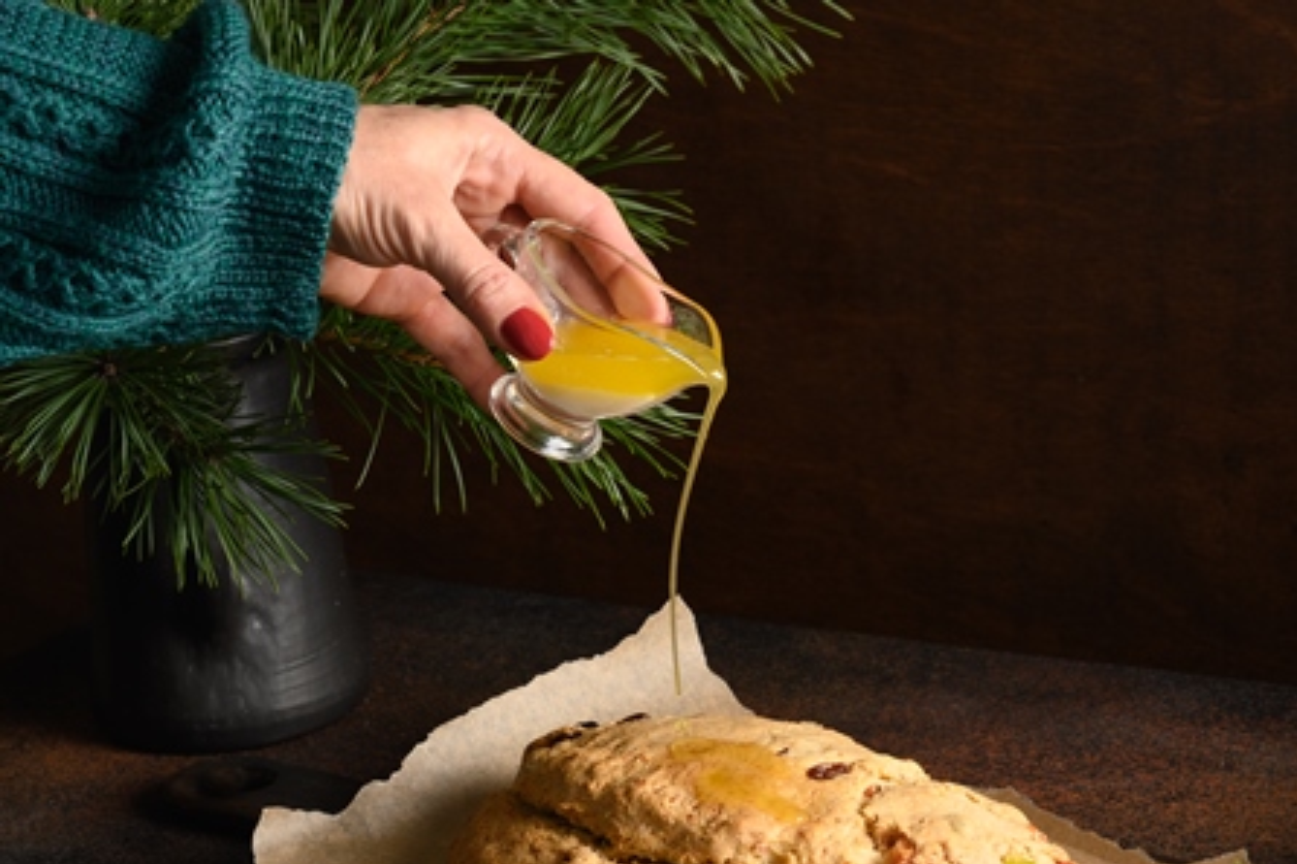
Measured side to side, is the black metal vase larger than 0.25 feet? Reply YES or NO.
YES
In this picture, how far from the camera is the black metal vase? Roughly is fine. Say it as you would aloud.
Five feet
